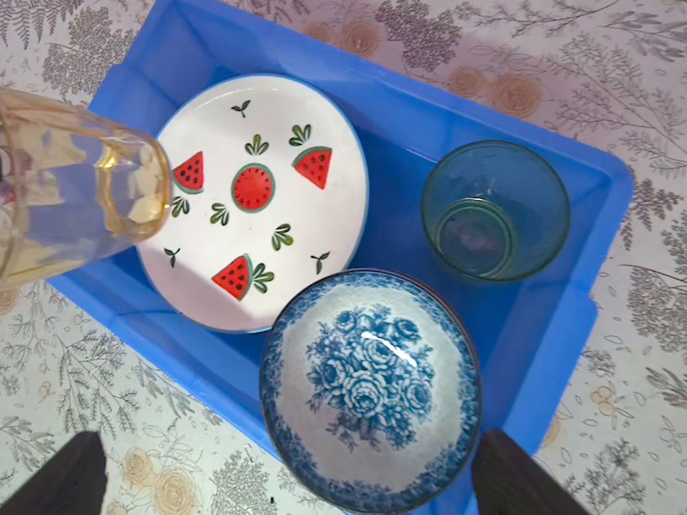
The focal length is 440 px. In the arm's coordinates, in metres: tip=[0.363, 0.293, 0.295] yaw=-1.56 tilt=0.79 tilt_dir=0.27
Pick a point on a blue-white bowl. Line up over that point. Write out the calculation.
Blue-white bowl: pixel (369, 360)
Where the gripper would land: (362, 385)
Offset right in the picture ≈ 0.004 m
Offset up in the picture ≈ 0.014 m
Picture right, in the arm's axes = (cos(yaw), sin(yaw)) = (cos(-1.56), sin(-1.56)) = (0.011, -1.000)
Picture up, in the arm's axes = (-sin(yaw), cos(yaw)) = (1.000, 0.011)
Move = offset right · picture right + offset up · picture up = 0.004 · (0.011, -1.000) + 0.014 · (1.000, 0.011) = (0.014, -0.004) m
Goal = tip + move = (0.363, 0.293) + (0.014, -0.004) = (0.377, 0.289) m
Distance to move = √(0.014² + (-0.004)²) = 0.015 m
Lined up already (within 0.02 m)? 0.015 < 0.02, so yes
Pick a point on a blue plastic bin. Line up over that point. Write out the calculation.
Blue plastic bin: pixel (201, 42)
Where the gripper would land: (362, 385)
Offset right in the picture ≈ -0.138 m
Offset up in the picture ≈ 0.279 m
Picture right, in the arm's axes = (cos(yaw), sin(yaw)) = (cos(-1.56), sin(-1.56)) = (0.011, -1.000)
Picture up, in the arm's axes = (-sin(yaw), cos(yaw)) = (1.000, 0.011)
Move = offset right · picture right + offset up · picture up = -0.138 · (0.011, -1.000) + 0.279 · (1.000, 0.011) = (0.277, 0.141) m
Goal = tip + move = (0.363, 0.293) + (0.277, 0.141) = (0.640, 0.434) m
Distance to move = √(0.277² + 0.141²) = 0.311 m
Lined up already (within 0.02 m)? 0.311 ≥ 0.02, so no
